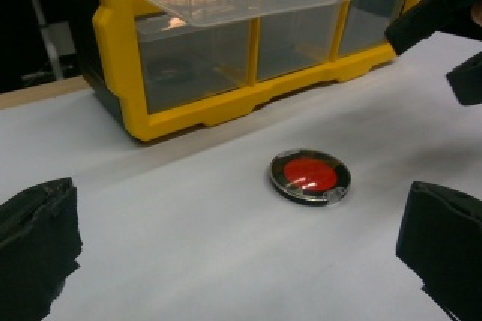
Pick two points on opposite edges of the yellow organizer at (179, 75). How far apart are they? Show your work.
Actual span ≈ 34.2 cm
Opposite edges: (81, 70), (368, 70)
Span in the image = 368 - 81 = 287 px
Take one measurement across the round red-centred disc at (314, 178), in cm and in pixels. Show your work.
Actual span ≈ 5.9 cm
Opposite edges: (270, 167), (347, 187)
Span in the image = √((347 - 270)² + (187 - 167)²) = 80 px
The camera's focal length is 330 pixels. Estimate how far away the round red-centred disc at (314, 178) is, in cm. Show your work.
Distance from the camera = focal length × actual span / span in the image = 330 × 5.9 / 80 = 24.3 cm
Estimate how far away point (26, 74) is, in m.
1.555
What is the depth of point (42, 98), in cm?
39.4
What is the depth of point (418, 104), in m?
0.355
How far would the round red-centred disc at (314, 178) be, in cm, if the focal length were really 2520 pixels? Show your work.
Distance from the camera = focal length × actual span / span in the image = 2520 × 5.9 / 80 = 185.8 cm
